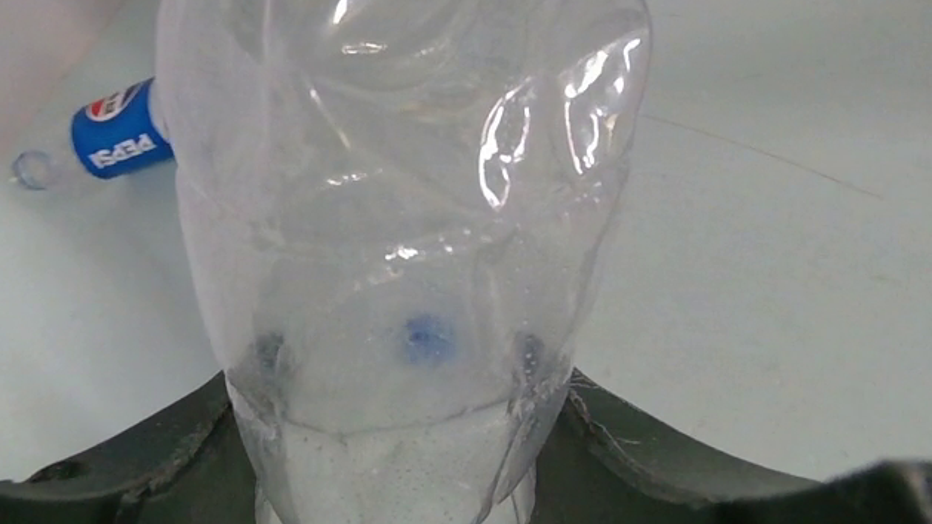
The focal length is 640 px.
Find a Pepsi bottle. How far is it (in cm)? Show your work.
Location: (122, 133)
Edges: (75, 111), (101, 179)
Apparent span = sqrt((101 - 75)**2 + (179 - 111)**2) = 73 px
Real span ~ 5.0 cm
Depth = focal length * real span / apparent span = 640 * 5.0 / 73 = 43.8 cm
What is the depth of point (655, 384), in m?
0.293
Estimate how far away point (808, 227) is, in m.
0.295
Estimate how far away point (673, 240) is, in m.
0.316
